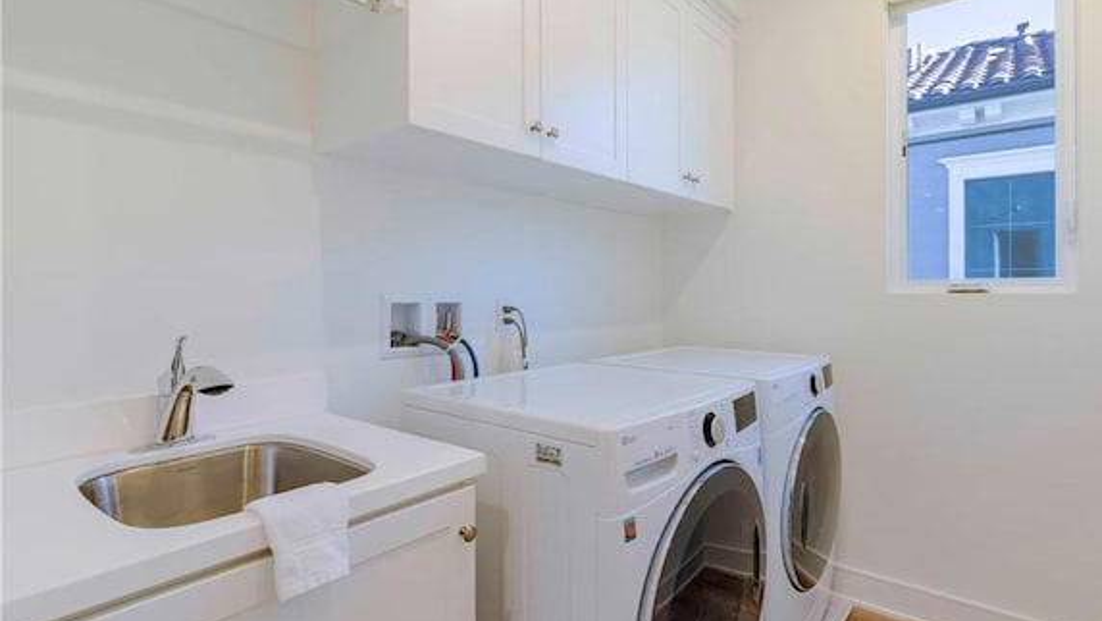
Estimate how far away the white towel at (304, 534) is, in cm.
76.1
